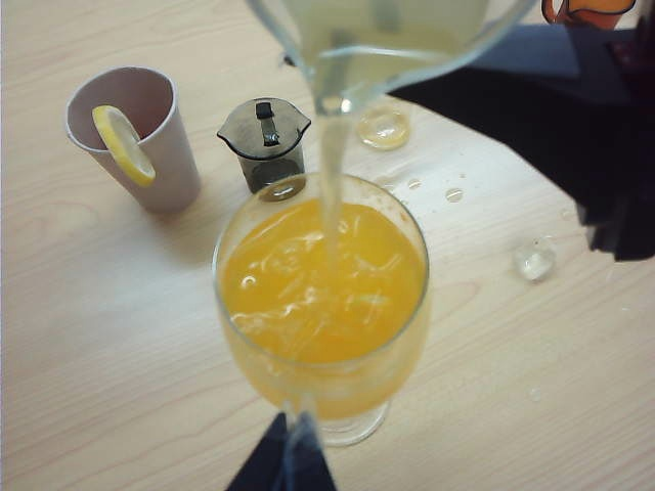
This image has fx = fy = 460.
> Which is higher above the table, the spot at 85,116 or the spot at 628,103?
spot at 628,103
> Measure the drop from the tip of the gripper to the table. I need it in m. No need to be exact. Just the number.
0.22
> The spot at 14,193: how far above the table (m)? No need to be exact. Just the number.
0.00
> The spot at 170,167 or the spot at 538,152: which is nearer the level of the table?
spot at 170,167
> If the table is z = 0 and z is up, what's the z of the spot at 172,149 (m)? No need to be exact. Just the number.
0.07
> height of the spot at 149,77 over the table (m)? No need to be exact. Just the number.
0.09
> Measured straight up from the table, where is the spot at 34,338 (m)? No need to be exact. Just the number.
0.00
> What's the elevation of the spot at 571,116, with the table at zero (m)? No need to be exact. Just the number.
0.25
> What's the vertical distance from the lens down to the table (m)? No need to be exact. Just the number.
0.32
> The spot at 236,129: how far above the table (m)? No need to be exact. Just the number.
0.05
